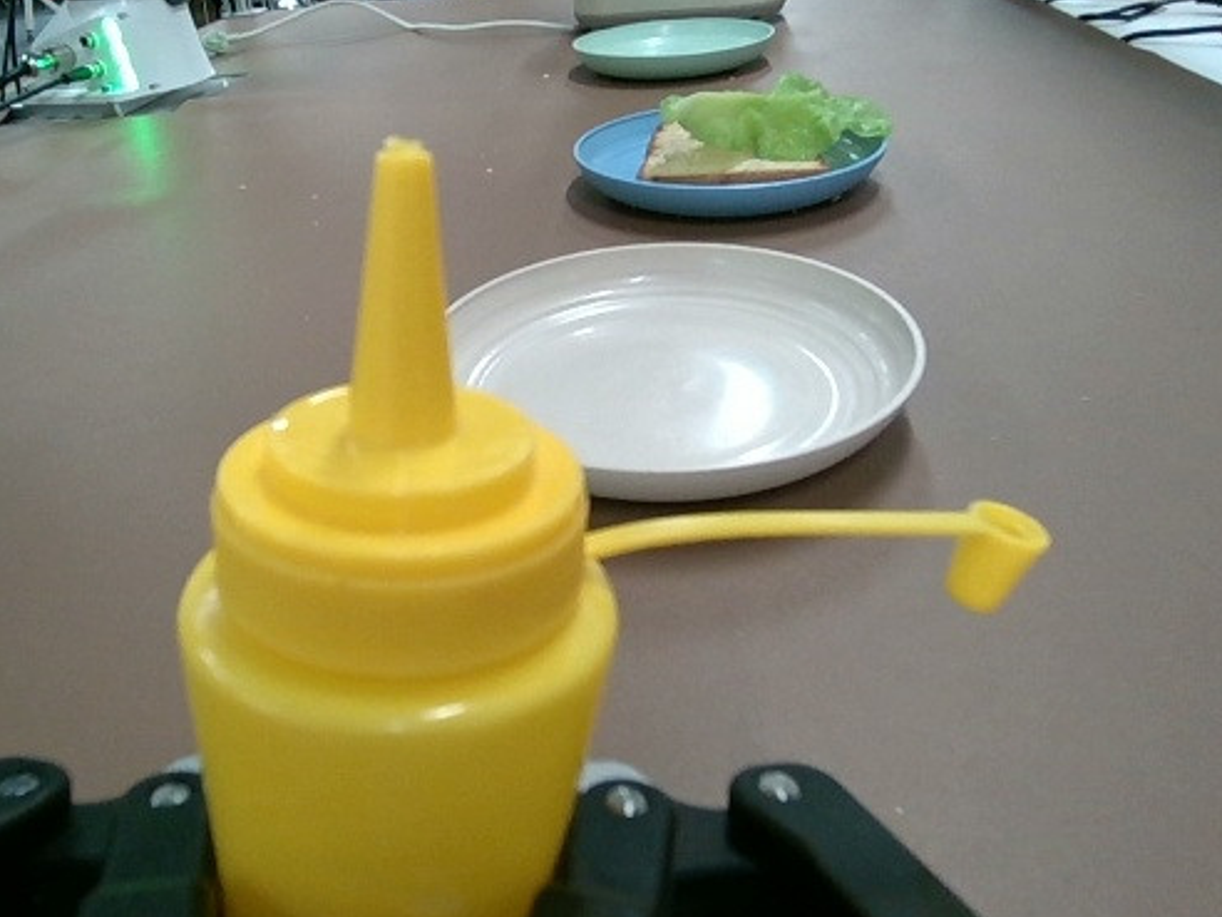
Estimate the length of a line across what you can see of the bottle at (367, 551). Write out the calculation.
Physical span ≈ 3.5 cm
Edge pixels: (212, 551), (584, 551)
Span in pixels = 584 − 212 = 372 px
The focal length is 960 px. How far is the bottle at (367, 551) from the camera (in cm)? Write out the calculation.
Distance = focal length × physical span ÷ span in pixels = 960 × 3.5 ÷ 372 = 9.0 cm
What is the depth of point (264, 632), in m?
0.088
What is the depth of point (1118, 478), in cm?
31.9
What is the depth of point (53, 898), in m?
0.092
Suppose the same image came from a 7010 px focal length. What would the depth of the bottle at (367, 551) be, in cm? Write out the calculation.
Distance = focal length × physical span ÷ span in pixels = 7010 × 3.5 ÷ 372 = 66.0 cm
